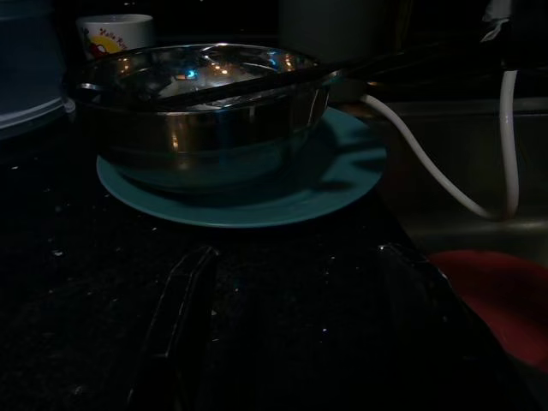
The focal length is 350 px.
[request] Identify whichever of pixel (x=306, y=60) and pixel (x=249, y=159) lies farther from the camera. Reply in plain English.
[reply] In terms of distance to the camera, between pixel (x=306, y=60) and pixel (x=249, y=159) the larger belongs to pixel (x=306, y=60).
[request] Please compute the straight-line distance between pixel (x=35, y=26) and pixel (x=249, y=159). Reply in plain English.
[reply] The distance separating pixel (x=35, y=26) and pixel (x=249, y=159) is roughly 0.290 metres.
[request] Estimate how far from the lens the teal plate seen at (x=258, y=201) is. Reply in plain English.
[reply] Measured from the camera, the teal plate seen at (x=258, y=201) is 0.224 metres away.
[request] How far does the camera sit from pixel (x=186, y=128)? Reply in plain English.
[reply] Pixel (x=186, y=128) appears at a camera distance of 0.167 metres.
[request] depth from camera for pixel (x=304, y=85)
Reply in plain English.
[reply] In this image, the depth of pixel (x=304, y=85) is roughly 0.179 metres.
[request] Pixel (x=140, y=349) closer than 0.1 metres to the lens? Reply YES or NO.
[reply] YES
